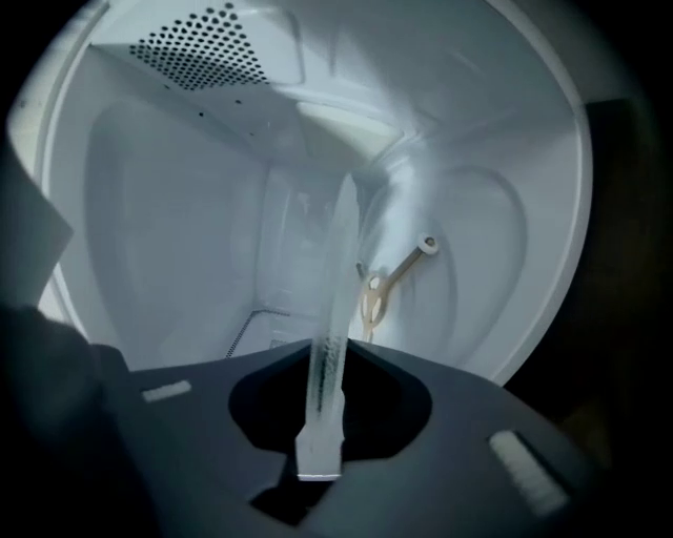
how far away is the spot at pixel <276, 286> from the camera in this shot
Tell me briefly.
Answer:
Roughly 347 mm.
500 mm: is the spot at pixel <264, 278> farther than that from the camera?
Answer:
nope
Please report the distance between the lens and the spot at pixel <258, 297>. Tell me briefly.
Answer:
348 mm, roughly.
